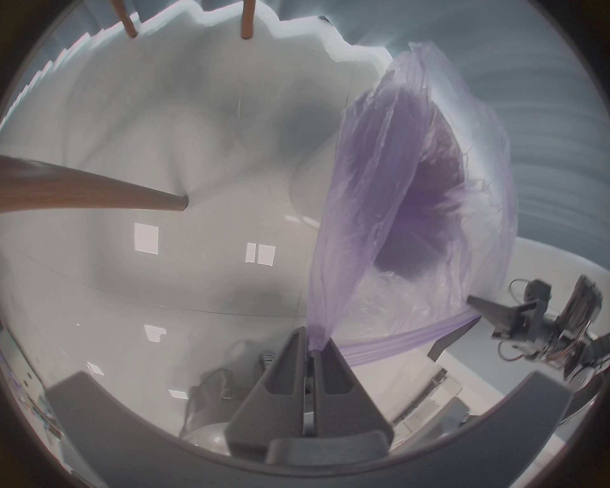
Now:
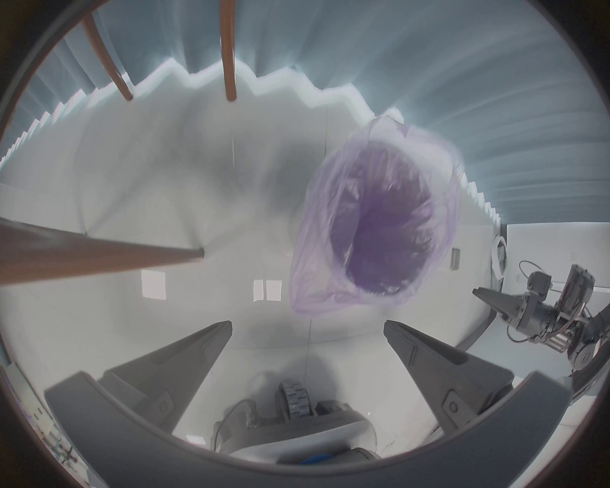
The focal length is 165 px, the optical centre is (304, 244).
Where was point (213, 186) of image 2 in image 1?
[209, 127]
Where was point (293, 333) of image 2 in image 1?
[280, 302]
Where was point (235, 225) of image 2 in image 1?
[229, 173]
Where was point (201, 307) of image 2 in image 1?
[182, 264]
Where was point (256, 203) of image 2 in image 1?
[257, 152]
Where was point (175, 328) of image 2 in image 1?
[153, 286]
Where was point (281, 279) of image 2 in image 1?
[276, 242]
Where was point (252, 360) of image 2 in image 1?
[233, 326]
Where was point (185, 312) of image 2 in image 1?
[164, 269]
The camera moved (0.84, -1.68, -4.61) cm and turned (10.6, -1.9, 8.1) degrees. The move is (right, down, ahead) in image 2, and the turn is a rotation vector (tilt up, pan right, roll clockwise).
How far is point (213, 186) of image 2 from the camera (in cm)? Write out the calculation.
In image 1: (209, 127)
Lens distortion: too large to triangulate
Depth by eye ≈ 34.6 cm
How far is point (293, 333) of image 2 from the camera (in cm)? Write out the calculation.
In image 1: (280, 302)
Lens distortion: too large to triangulate
Depth by eye ≈ 40.8 cm
